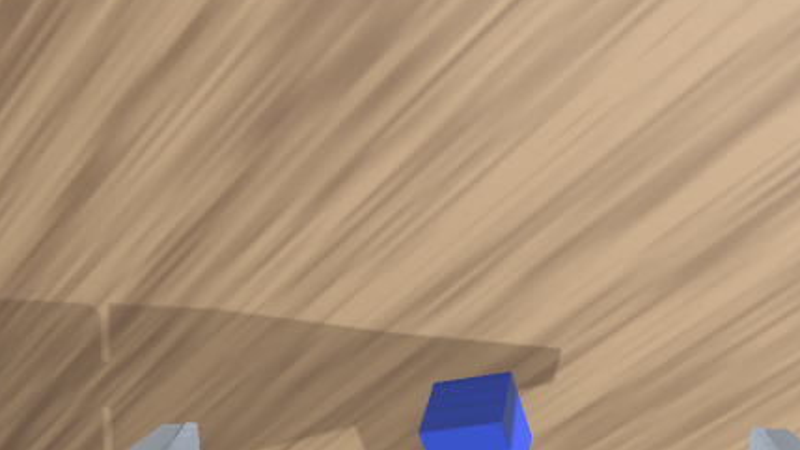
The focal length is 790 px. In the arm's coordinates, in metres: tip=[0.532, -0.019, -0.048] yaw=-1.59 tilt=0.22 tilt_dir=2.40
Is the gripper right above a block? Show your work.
Block: pixel (476, 435)
Where the gripper would land: (500, 317)
Offset right in the image ≈ -0.003 m
Offset up in the image ≈ -0.018 m
Image right, in the arm's axes = (cos(yaw), sin(yaw)) = (cos(-1.59), sin(-1.59)) = (-0.019, -1.000)
Image up, in the arm's axes = (-sin(yaw), cos(yaw)) = (1.000, -0.019)
Move = offset right · image right + offset up · image up = -0.003 · (-0.019, -1.000) + (-0.018) · (1.000, -0.019) = (-0.018, 0.003) m
New position = tip + move = (0.532, -0.019) + (-0.018, 0.003) = (0.514, -0.016) m
Length of the move = √((-0.018)² + 0.003²) = 0.018 m
Lined up (within 0.02 m)? 0.018 < 0.02, so yes
